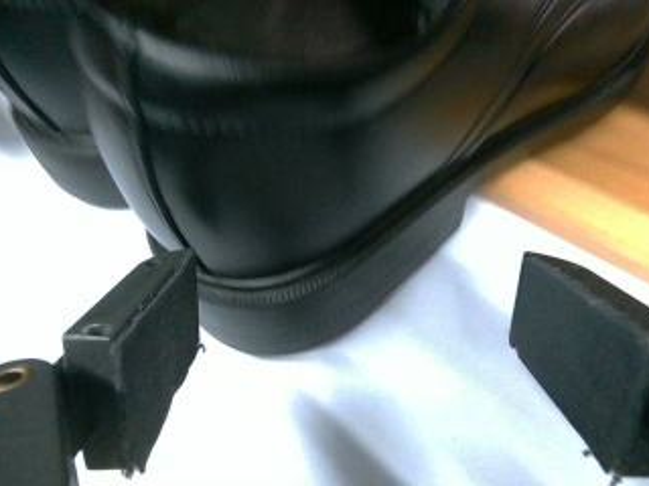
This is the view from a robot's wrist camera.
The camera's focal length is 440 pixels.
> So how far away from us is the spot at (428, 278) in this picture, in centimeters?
15.6 cm
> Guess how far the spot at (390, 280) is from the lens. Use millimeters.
145 mm
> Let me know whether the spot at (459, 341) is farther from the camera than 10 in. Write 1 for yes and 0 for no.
0
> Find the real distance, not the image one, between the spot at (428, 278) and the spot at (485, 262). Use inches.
0.8 in
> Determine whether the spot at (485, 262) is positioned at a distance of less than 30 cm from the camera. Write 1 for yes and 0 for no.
1
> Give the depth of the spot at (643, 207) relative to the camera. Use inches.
6.3 in
